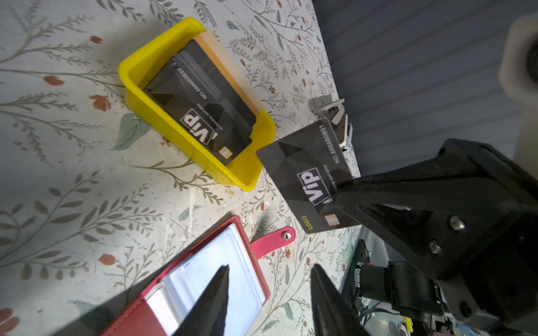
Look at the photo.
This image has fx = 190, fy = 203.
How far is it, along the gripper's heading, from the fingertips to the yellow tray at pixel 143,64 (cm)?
8.4 centimeters

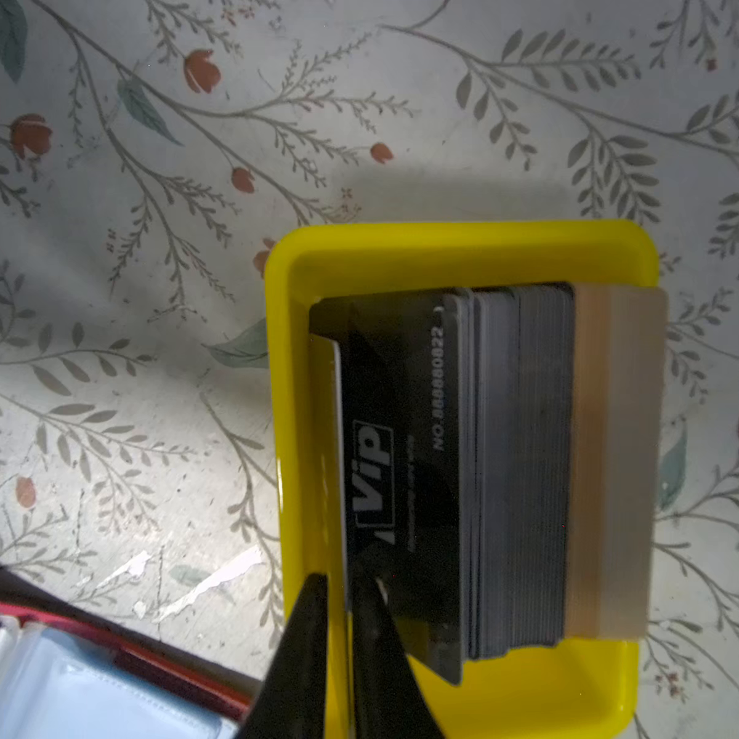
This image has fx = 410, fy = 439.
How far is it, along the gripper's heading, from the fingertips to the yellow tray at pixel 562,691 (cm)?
0.8 centimeters

